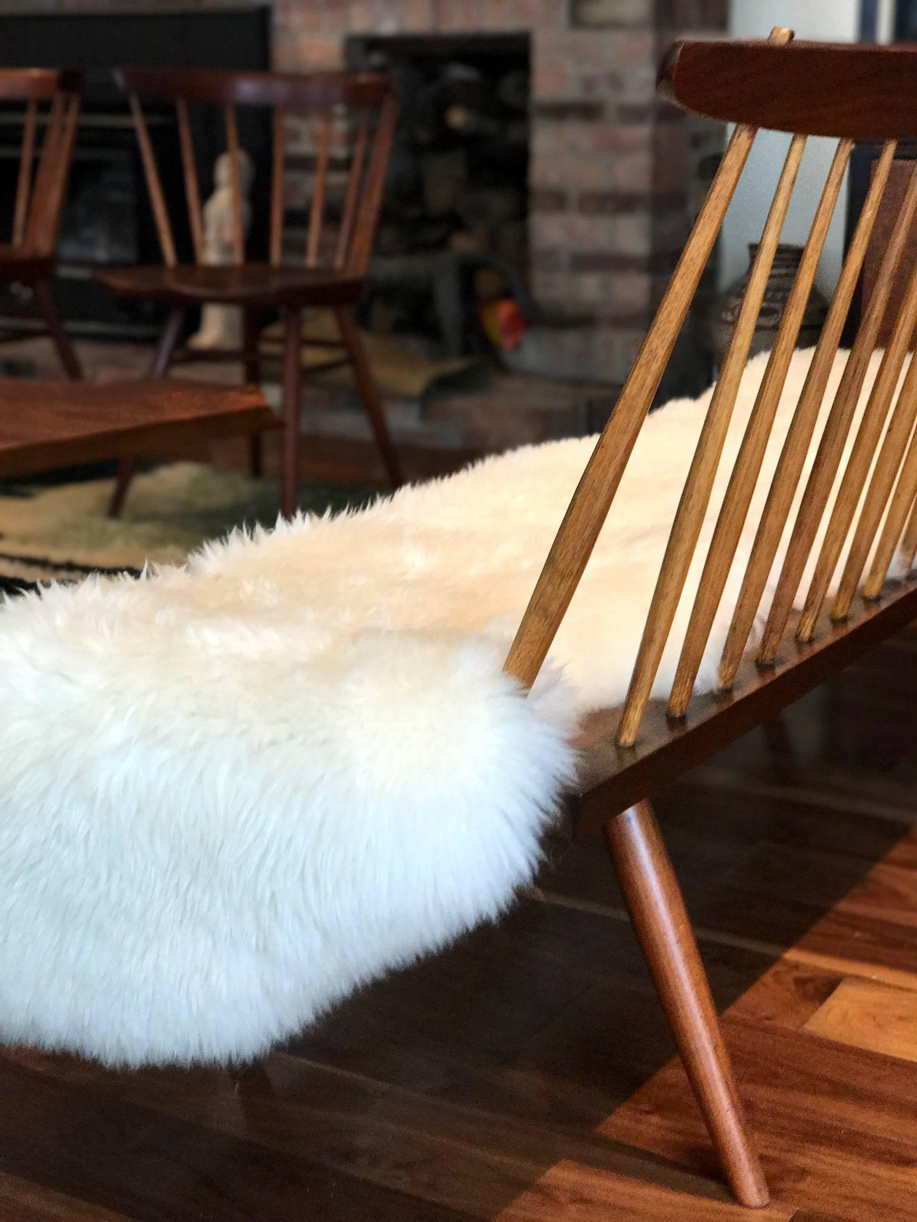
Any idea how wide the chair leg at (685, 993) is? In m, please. The chair leg at (685, 993): about 0.041 metres.
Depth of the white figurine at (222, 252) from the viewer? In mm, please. Maybe 4174 millimetres.
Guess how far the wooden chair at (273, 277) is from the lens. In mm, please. Close to 3290 millimetres.
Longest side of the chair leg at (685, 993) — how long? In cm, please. close to 34.2 centimetres
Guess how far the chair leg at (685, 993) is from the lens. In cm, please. Looks like 195.3 centimetres.
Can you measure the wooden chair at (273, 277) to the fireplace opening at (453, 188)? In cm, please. I get 104.7 centimetres.
